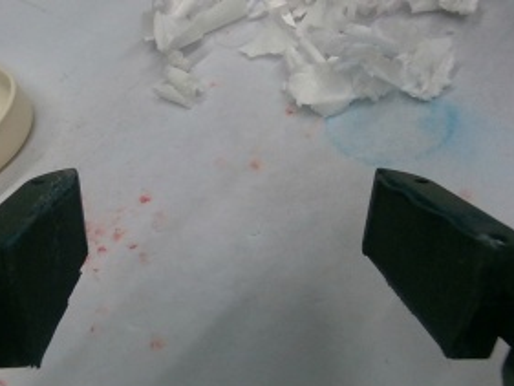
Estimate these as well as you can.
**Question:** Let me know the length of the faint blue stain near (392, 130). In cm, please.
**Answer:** 4.4 cm

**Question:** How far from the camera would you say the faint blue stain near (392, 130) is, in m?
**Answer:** 0.145 m

